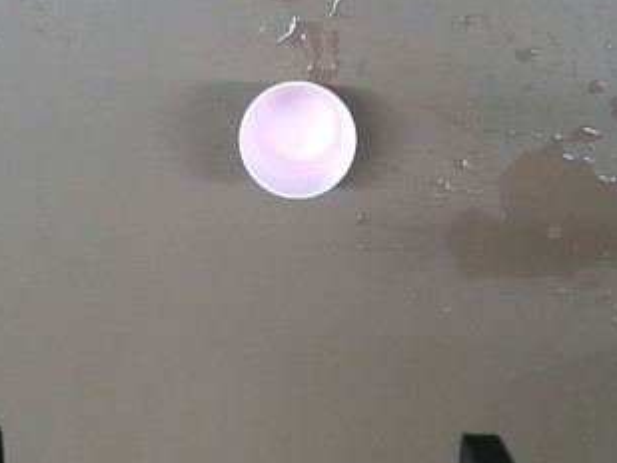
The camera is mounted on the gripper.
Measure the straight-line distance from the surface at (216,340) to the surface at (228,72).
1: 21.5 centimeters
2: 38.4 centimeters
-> 1
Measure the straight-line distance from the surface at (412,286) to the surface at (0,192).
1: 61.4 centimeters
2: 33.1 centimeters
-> 2
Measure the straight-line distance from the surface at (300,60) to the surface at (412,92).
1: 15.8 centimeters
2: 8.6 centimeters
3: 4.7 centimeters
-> 2
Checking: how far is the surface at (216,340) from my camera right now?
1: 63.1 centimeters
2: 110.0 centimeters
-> 1
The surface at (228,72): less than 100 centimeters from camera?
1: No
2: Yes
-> 2
